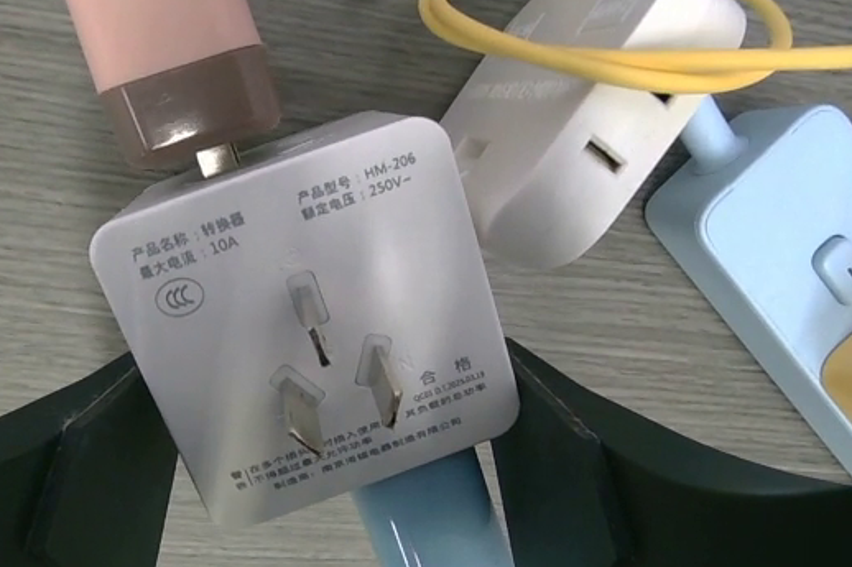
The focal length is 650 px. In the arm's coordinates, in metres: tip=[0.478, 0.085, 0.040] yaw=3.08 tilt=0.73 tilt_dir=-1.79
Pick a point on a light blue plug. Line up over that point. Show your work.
Light blue plug: pixel (431, 520)
Where the gripper would land: (335, 351)
Error right in the picture ≈ 0.014 m
Error up in the picture ≈ -0.023 m
Picture right, in the arm's axes = (cos(yaw), sin(yaw)) = (cos(3.08), sin(3.08)) = (-0.998, 0.062)
Picture up, in the arm's axes = (-sin(yaw), cos(yaw)) = (-0.062, -0.998)
Move = error right × picture right + error up × picture up = 0.014 × (-0.998, 0.062) + (-0.023) × (-0.062, -0.998) = (-0.013, 0.024) m
Target = tip + move = (0.478, 0.085) + (-0.013, 0.024) = (0.465, 0.109) m
Length of the move = √((-0.013)² + 0.024²) = 0.027 m
Lined up before the move (within 0.02 m)? 0.027 ≥ 0.02, so no
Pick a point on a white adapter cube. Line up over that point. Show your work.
White adapter cube: pixel (300, 298)
Where the gripper would land: (335, 351)
Error right in the picture ≈ -0.010 m
Error up in the picture ≈ 0.021 m
Picture right, in the arm's axes = (cos(yaw), sin(yaw)) = (cos(3.08), sin(3.08)) = (-0.998, 0.062)
Picture up, in the arm's axes = (-sin(yaw), cos(yaw)) = (-0.062, -0.998)
Move = error right × picture right + error up × picture up = -0.010 × (-0.998, 0.062) + 0.021 × (-0.062, -0.998) = (0.009, -0.022) m
Target = tip + move = (0.478, 0.085) + (0.009, -0.022) = (0.487, 0.063) m
Length of the move = √(0.009² + (-0.022)²) = 0.024 m
Lined up before the move (within 0.02 m)? 0.024 ≥ 0.02, so no
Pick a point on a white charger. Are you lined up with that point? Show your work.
White charger: pixel (555, 150)
Where the gripper would land: (335, 351)
Error right in the picture ≈ 0.034 m
Error up in the picture ≈ 0.045 m
Picture right, in the arm's axes = (cos(yaw), sin(yaw)) = (cos(3.08), sin(3.08)) = (-0.998, 0.062)
Picture up, in the arm's axes = (-sin(yaw), cos(yaw)) = (-0.062, -0.998)
Move = error right × picture right + error up × picture up = 0.034 × (-0.998, 0.062) + 0.045 × (-0.062, -0.998) = (-0.037, -0.043) m
Target = tip + move = (0.478, 0.085) + (-0.037, -0.043) = (0.441, 0.042) m
Length of the move = √((-0.037)² + (-0.043)²) = 0.057 m
Lined up (within 0.02 m)? 0.057 ≥ 0.02, so no
